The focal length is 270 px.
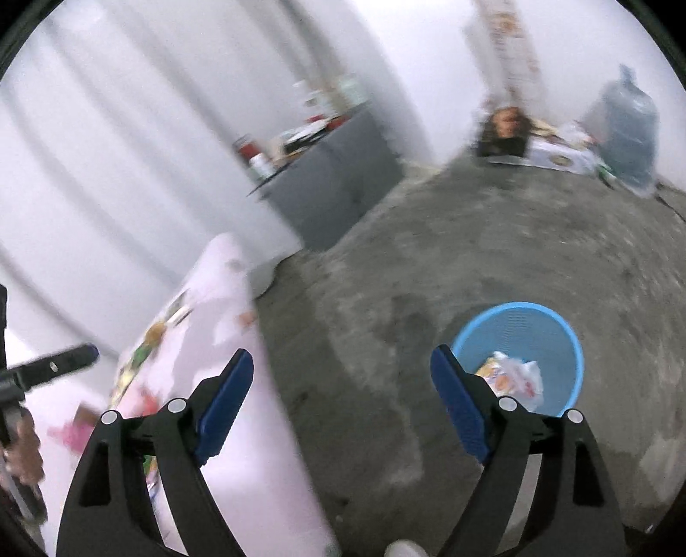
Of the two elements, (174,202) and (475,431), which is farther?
(174,202)

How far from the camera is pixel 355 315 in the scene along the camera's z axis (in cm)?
89.1

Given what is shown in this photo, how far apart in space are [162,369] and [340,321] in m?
0.603

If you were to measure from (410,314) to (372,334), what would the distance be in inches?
5.26

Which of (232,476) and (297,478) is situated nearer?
(232,476)

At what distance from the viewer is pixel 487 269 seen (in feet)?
2.376

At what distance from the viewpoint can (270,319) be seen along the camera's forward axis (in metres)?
1.105

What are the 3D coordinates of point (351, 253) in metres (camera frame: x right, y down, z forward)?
(0.035, -0.100, 1.082)

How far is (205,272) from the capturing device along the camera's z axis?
22.36 inches

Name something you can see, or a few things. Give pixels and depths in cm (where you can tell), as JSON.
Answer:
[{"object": "single blue mesh basket", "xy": [521, 338]}, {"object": "yellow snack packet", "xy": [493, 371], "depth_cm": 50.3}, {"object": "crumpled clear wrapper", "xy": [521, 377]}, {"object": "bare concrete floor", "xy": [472, 239], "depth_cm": 81.2}]

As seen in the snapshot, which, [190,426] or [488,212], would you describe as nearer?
[190,426]

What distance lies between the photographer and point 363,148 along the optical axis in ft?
3.319

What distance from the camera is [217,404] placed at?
0.074 meters

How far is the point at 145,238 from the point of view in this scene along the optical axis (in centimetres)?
86.7

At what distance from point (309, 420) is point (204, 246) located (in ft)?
2.632

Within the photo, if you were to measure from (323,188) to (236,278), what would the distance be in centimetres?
60.6

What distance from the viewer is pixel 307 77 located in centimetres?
97.8

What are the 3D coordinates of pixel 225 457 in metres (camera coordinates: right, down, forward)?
(-0.134, 0.205, 0.231)
